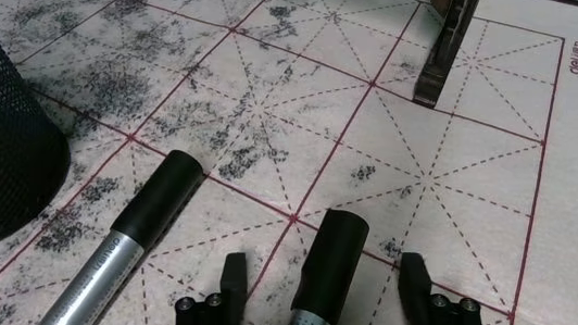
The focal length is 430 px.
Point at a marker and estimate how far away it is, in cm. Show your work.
Location: (143, 220)
Endpoints: (82, 269), (113, 293)
Apparent size = √((113 - 82)² + (293 - 269)²) = 39 px
Actual size ≈ 1.5 cm
Depth = focal length × actual size / apparent size = 430 × 1.5 / 39 = 16.5 cm
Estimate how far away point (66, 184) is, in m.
0.211
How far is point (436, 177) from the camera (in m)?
0.215
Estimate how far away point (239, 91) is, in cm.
25.1
